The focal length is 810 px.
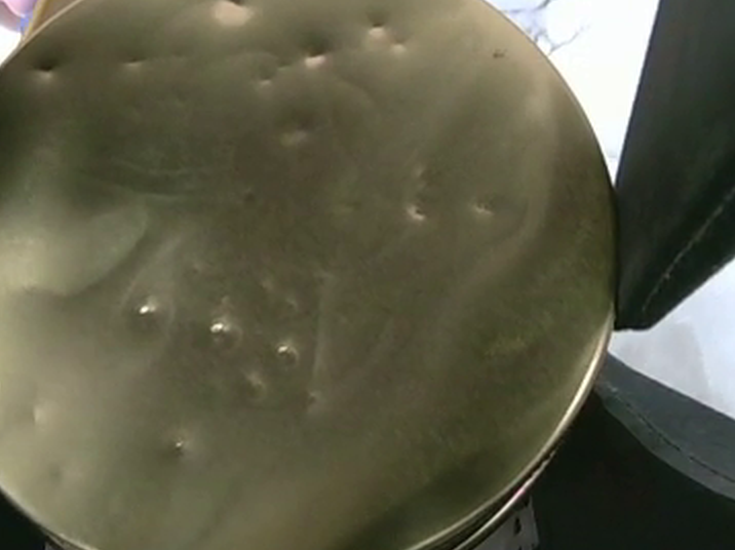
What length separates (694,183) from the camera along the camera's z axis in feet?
0.231

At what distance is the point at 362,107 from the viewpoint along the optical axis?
0.313 ft

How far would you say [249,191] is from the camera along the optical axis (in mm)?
91

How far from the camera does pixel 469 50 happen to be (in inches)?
3.89

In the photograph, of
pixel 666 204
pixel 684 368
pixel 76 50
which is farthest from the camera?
pixel 684 368

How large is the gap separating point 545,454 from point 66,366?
0.050 meters

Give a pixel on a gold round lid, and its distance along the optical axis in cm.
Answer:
[278,280], 8.7 cm

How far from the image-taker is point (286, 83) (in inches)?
3.79

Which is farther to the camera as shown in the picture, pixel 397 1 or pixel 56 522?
pixel 397 1

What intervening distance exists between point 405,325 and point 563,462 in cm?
4.1

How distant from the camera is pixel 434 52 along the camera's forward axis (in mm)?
99

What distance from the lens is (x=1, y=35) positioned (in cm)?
17.7

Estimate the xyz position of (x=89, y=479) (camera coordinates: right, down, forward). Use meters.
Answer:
(-0.028, 0.020, 0.080)

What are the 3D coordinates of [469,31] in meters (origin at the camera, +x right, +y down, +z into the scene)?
(0.013, -0.031, 0.100)

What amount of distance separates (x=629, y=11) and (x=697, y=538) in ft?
0.470

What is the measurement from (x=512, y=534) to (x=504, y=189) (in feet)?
0.252

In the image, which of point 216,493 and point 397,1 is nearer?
point 216,493

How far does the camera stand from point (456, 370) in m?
0.085
